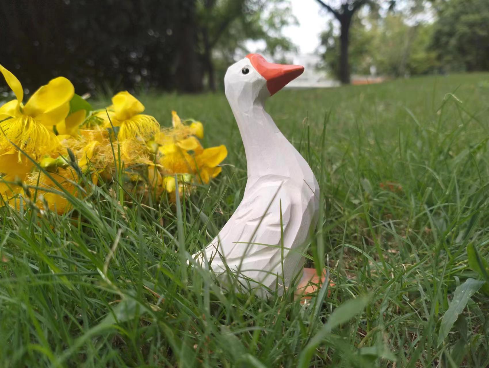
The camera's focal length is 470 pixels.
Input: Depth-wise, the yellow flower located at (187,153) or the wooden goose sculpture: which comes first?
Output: The wooden goose sculpture.
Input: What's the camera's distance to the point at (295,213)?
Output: 19.2 cm.
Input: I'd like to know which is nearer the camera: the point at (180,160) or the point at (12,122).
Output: The point at (12,122).
